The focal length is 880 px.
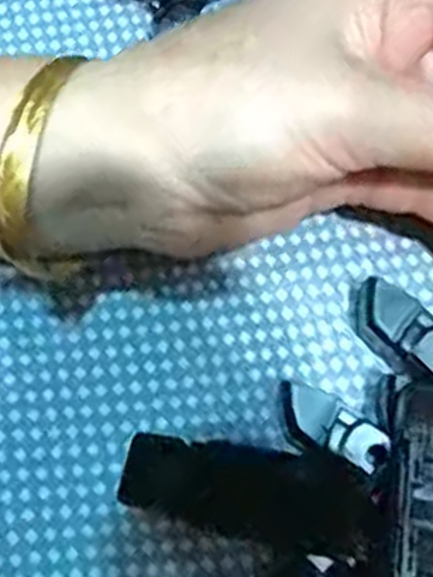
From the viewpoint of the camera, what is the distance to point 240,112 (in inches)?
7.18

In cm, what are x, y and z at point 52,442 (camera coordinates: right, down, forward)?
(-4.6, 4.2, 25.4)

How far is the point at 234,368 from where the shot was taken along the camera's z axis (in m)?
0.259

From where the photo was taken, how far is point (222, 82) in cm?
18.2

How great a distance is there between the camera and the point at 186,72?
0.602 feet

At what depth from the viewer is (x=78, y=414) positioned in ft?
0.839

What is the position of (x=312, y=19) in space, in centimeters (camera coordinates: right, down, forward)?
(2.1, -6.0, 18.9)

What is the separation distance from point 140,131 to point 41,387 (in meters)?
0.100

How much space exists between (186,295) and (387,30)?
0.333 ft

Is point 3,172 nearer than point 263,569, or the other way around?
point 3,172

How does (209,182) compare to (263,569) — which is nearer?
(209,182)

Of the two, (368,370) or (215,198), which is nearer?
(215,198)

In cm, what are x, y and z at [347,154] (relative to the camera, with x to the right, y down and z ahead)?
(2.8, -2.9, 18.7)

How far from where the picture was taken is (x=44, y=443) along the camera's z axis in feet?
0.832

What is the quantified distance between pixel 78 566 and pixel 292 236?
10.9cm

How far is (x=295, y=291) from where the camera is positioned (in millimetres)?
263

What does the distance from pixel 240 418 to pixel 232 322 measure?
1.07 inches

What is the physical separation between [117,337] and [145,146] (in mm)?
89

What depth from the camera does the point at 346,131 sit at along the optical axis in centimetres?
18.4

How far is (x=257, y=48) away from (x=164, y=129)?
2.7 centimetres

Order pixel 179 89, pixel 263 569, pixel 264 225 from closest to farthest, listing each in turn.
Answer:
1. pixel 179 89
2. pixel 264 225
3. pixel 263 569

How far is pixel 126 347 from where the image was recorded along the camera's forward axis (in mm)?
259

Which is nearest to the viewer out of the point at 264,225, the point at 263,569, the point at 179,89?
the point at 179,89
